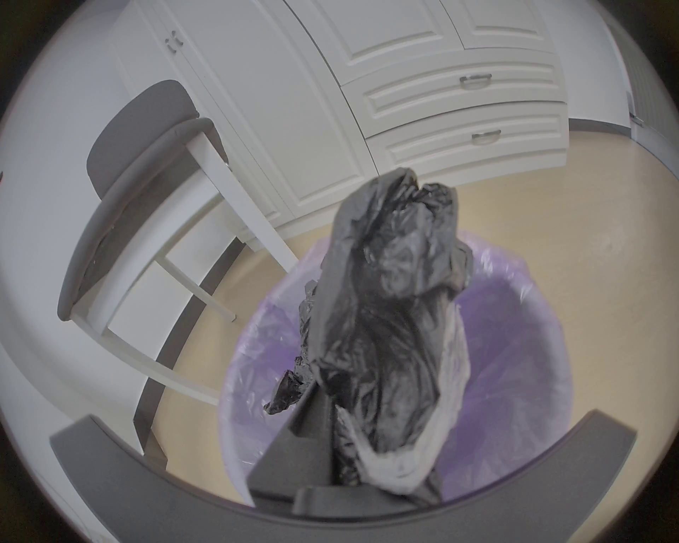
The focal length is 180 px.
[request] camera to the surface at column 214, row 252 distance pls
A rough figure will do. Write numbers in words.
[reply] ninety-nine centimetres
[request] In this image, which is closer: the surface at column 227, row 327 or the surface at column 201, row 192?
[reply] the surface at column 201, row 192
[request] If I'm looking through this camera, how far away is the surface at column 275, row 202? A rough figure will do. Write numbers in words.
[reply] seventy-four centimetres
[request] In terms of depth, which comes first from the camera: the surface at column 240, row 311 or the surface at column 291, row 222?
[reply] the surface at column 240, row 311
[request] Let me know the depth of the surface at column 181, row 365. A rough figure will do. Write numbers in words.
[reply] sixty-one centimetres
